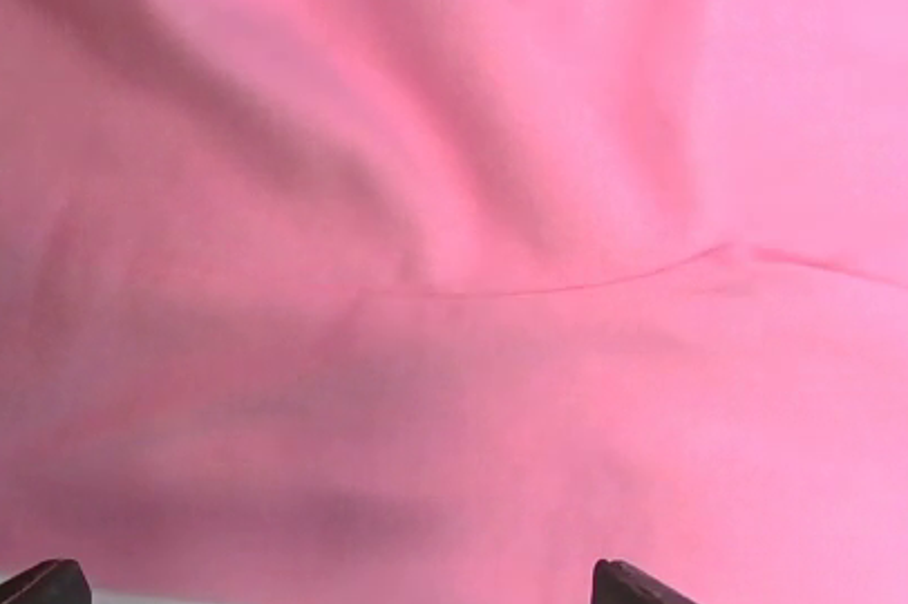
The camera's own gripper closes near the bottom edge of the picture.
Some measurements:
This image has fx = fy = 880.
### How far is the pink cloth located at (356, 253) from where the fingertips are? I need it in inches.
About 3.1 inches.

